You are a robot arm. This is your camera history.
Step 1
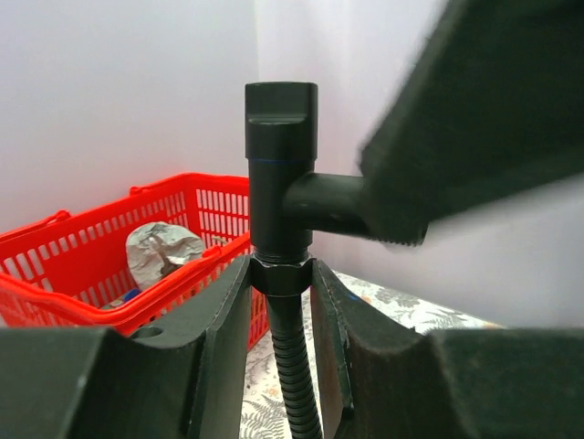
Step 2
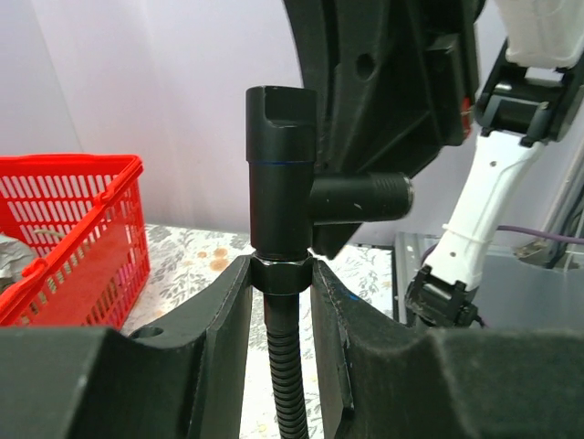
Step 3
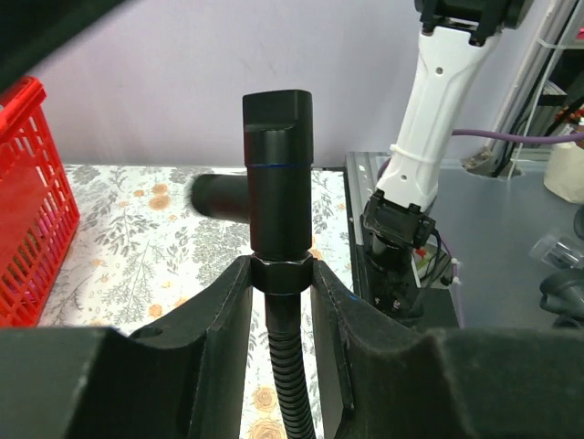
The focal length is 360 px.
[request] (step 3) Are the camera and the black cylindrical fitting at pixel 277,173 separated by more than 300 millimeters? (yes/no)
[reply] no
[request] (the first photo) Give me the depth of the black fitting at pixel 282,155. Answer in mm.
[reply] 118 millimeters
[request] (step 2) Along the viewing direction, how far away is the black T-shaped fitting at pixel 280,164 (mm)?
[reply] 122 millimeters
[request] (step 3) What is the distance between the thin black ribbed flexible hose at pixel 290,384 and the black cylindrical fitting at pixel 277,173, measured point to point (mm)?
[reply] 83 millimeters
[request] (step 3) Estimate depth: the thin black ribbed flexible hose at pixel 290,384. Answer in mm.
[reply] 140 millimeters
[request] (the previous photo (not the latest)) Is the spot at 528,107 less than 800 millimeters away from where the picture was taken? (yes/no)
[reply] yes
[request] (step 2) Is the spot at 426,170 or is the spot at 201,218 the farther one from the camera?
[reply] the spot at 201,218
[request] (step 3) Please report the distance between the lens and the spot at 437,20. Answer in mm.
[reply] 337 millimeters
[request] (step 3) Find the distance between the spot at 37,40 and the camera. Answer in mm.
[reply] 70 millimeters
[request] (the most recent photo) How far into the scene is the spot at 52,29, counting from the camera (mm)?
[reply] 70 millimeters
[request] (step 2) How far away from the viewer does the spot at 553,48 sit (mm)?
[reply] 337 millimeters
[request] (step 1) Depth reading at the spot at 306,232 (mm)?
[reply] 131 millimeters
